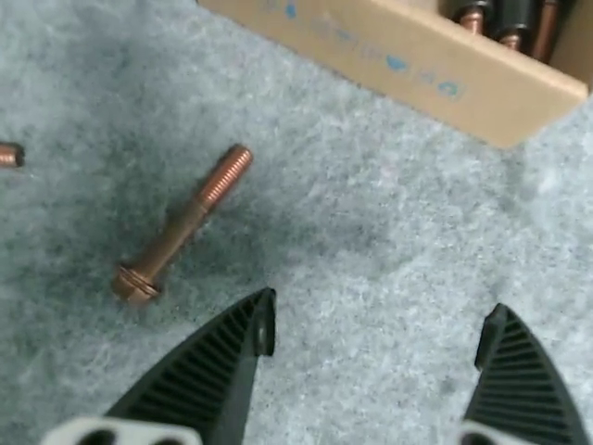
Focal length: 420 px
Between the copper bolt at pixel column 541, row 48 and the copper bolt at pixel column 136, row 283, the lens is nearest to the copper bolt at pixel column 136, row 283.
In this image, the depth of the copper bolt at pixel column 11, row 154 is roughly 16.5 centimetres.
